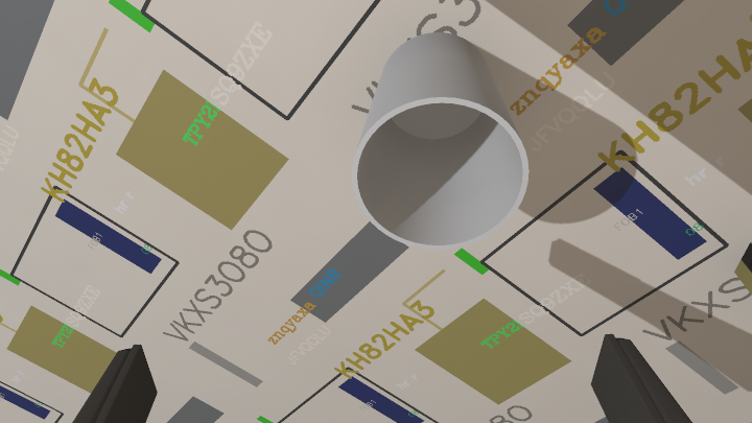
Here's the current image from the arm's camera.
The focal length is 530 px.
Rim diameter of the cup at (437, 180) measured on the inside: 5.0 cm
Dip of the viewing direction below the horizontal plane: 57 degrees
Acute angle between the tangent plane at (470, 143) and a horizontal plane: 88 degrees
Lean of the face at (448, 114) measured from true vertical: 90 degrees
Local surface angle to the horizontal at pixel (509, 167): 88 degrees
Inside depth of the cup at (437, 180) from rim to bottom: 7.6 cm
